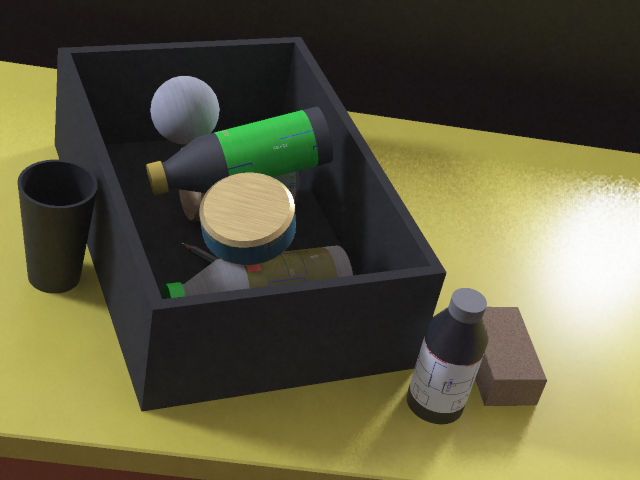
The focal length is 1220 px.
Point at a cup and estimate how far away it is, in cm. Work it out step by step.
Pixel: (56, 225)
Edge pixels: (55, 160), (68, 290)
Span in pixels = √((68 − 55)² + (290 − 160)²) = 131 px
True span ≈ 12.2 cm
Distance from the camera = focal length × true span ÷ span in pixels = 1220 × 12.2 ÷ 131 = 113.6 cm
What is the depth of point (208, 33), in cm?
151.0
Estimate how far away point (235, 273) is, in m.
1.080
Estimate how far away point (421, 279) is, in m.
1.046
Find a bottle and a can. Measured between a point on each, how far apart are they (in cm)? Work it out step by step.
Bottle: pixel (449, 359), depth ≈ 102.8 cm
Can: pixel (248, 218), depth ≈ 107.5 cm
Difference across the image ≈ 21.0 cm
Depth difference = 107.5 − 102.8 = 4.7 cm
Total distance = √(difference across the image² + depth difference²) = √(21.0² + 4.7²) = 21.5 cm
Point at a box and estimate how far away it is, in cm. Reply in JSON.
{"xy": [509, 361], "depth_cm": 110.4}
